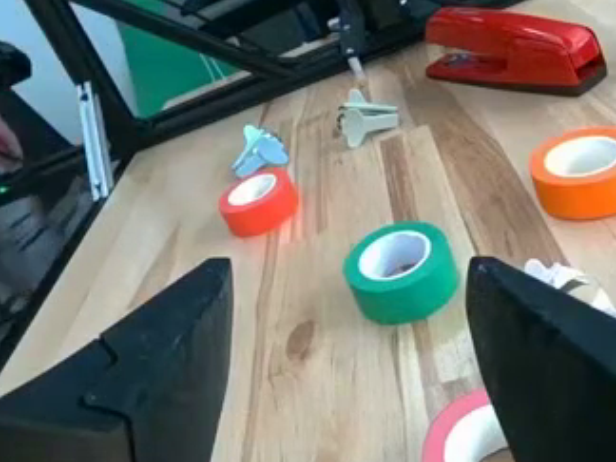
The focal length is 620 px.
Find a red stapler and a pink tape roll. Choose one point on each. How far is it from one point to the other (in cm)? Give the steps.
Red stapler: at (519, 52), depth: about 49.7 cm
Pink tape roll: at (464, 440), depth: about 23.9 cm
Gap across the image: about 23.4 cm
Depth gap = 49.7 - 23.9 = 25.8 cm
Straight-line distance = sqrt(gap across the image^2 + depth gap^2) = sqrt(23.4^2 + 25.8^2) = 34.8 cm
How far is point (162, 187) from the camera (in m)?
0.660
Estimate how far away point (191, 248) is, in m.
0.516
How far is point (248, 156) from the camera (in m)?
0.594
